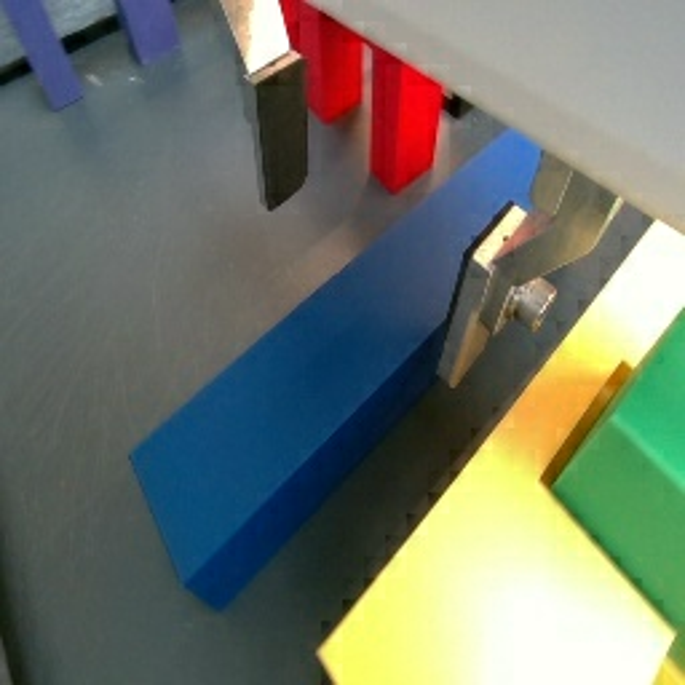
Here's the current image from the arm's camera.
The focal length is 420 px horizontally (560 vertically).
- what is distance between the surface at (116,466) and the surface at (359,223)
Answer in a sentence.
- In the real scene, the surface at (116,466) and the surface at (359,223) are separated by 5.5 in, point to point.
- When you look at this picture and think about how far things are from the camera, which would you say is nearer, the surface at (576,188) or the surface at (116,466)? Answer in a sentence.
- Of the surface at (116,466) and the surface at (576,188), the one nearer the lens is the surface at (576,188).
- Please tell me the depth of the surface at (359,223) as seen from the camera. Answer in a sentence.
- The depth at the surface at (359,223) is 8.6 in.
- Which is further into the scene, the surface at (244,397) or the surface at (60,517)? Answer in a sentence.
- In terms of distance to the camera, between the surface at (244,397) and the surface at (60,517) the larger belongs to the surface at (60,517).
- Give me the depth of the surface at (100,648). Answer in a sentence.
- The z-distance from the camera to the surface at (100,648) is 5.4 in.
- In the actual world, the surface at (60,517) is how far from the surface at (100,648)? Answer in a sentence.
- As the crow flies, the surface at (60,517) to the surface at (100,648) is 1.7 in.
